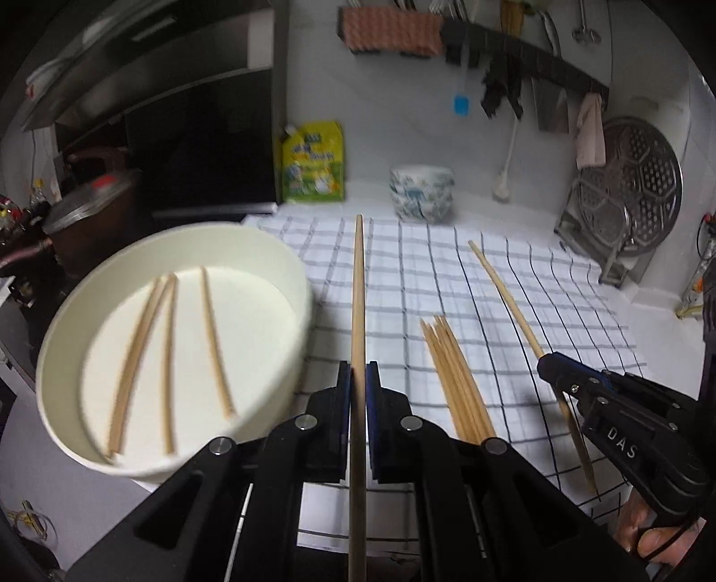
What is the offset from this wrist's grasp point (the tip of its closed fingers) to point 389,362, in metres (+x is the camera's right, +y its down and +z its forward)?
(0.030, 0.025, 0.126)

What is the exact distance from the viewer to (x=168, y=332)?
230 mm

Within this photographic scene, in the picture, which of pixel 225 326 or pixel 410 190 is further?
pixel 410 190

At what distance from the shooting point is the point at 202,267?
1.022ft

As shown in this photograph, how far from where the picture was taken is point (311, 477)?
0.065 metres

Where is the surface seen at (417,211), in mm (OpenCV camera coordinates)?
(103, -155, 451)

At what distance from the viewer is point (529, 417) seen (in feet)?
0.681

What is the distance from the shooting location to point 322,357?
25.7 centimetres

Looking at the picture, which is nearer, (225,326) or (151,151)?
(225,326)

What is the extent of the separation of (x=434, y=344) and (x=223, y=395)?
0.670 ft

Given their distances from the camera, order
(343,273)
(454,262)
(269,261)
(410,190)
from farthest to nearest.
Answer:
(410,190)
(454,262)
(343,273)
(269,261)

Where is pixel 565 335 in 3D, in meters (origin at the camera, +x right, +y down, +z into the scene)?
(0.280, 0.047, 0.291)

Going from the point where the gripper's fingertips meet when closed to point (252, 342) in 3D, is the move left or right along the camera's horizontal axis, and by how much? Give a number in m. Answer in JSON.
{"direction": "left", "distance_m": 0.096}

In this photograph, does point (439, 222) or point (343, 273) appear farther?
point (439, 222)

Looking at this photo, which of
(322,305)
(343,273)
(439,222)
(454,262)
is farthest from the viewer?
(439,222)

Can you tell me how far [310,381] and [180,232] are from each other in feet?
0.794

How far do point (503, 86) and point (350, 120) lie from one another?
1.011ft

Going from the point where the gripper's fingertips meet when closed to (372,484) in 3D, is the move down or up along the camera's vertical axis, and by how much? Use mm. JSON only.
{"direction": "down", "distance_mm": 99}

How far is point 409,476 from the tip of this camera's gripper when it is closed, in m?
0.067

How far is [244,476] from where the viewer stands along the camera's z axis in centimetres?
6.2

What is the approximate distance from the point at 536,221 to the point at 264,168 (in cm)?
63.3

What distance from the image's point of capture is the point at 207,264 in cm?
31.2

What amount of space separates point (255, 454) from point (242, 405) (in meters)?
0.137

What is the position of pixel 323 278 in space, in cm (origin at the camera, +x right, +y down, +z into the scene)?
(-4.4, -2.8, 34.9)

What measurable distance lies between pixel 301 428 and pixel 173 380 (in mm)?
190

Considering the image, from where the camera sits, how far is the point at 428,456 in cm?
6.2

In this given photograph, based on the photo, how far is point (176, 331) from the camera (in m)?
0.234
